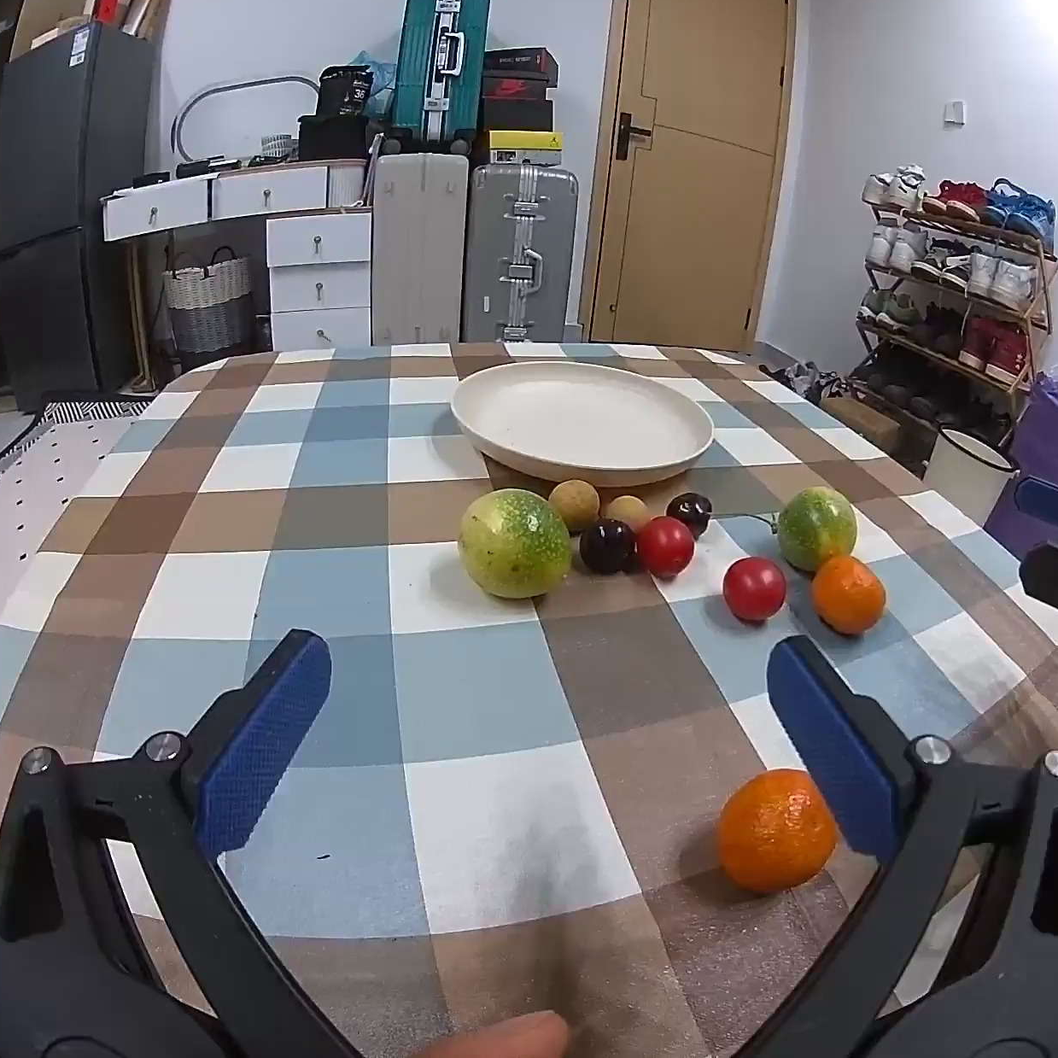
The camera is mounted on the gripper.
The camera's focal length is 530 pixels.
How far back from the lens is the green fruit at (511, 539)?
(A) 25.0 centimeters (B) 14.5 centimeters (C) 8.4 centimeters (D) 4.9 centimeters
(A) 25.0 centimeters
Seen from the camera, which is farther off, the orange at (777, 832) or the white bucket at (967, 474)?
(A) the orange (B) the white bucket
(B) the white bucket
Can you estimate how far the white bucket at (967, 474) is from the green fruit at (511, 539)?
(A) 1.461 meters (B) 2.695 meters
(A) 1.461 meters
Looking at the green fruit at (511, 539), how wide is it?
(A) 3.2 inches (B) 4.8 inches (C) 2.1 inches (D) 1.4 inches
(C) 2.1 inches
